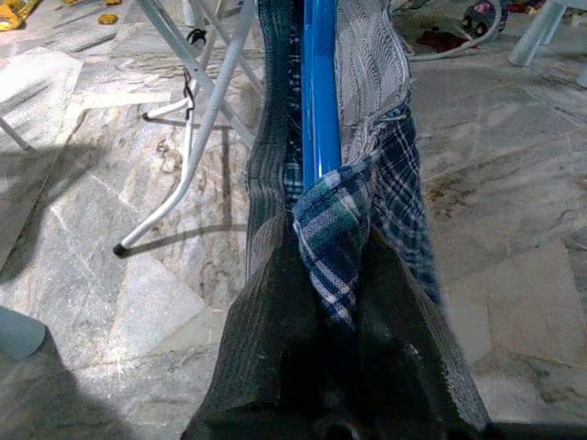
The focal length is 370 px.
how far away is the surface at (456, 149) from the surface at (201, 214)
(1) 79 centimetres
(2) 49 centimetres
(1)
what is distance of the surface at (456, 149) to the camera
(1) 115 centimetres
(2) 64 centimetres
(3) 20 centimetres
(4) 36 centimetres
(1)
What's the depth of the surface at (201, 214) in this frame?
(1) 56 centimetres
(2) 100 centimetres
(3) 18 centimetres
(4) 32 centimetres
(2)
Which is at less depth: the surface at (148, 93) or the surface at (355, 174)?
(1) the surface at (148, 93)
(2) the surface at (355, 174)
(2)
